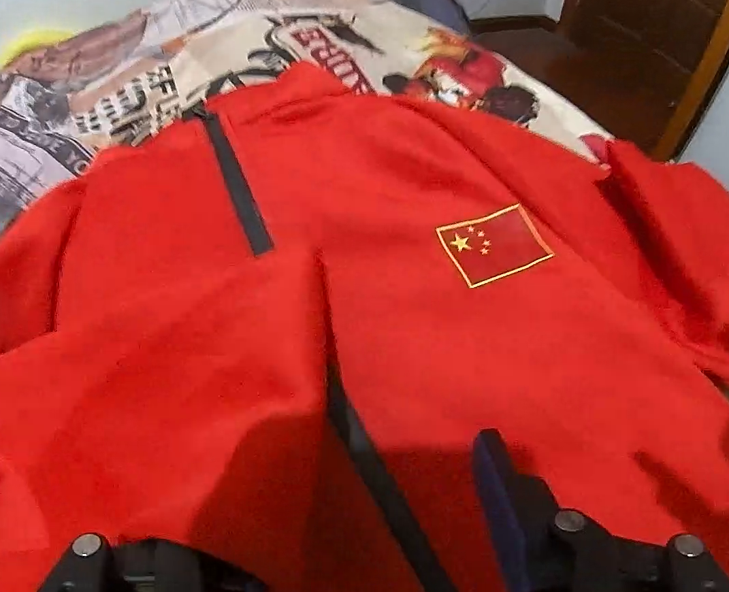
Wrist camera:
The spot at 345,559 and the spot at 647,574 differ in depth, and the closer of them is the spot at 647,574.
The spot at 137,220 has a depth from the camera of 213 mm.
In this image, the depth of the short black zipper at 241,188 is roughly 213 mm.
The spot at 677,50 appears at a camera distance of 1115 mm.
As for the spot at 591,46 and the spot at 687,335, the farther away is the spot at 591,46.
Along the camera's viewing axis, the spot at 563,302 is 190 mm out.
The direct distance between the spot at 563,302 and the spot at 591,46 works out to 2001 mm.
